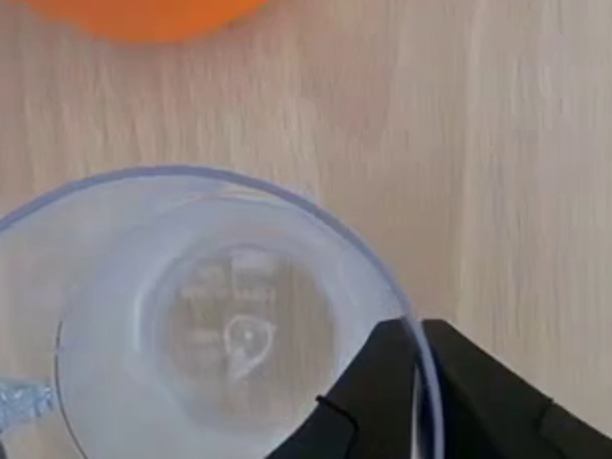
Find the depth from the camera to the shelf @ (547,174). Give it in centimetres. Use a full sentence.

Measured from the camera, the shelf @ (547,174) is 16.0 cm away.

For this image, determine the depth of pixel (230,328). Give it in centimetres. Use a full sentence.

The estimated depth of pixel (230,328) from the camera is 15.1 cm.

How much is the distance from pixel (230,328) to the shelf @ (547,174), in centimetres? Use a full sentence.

The straight-line distance between pixel (230,328) and the shelf @ (547,174) is 8.8 cm.

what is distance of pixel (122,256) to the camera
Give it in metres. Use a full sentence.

In this image, the depth of pixel (122,256) is roughly 0.146 m.

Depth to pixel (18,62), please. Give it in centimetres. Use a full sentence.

In camera coordinates, pixel (18,62) has a depth of 16.2 cm.

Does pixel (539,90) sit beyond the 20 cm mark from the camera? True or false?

false

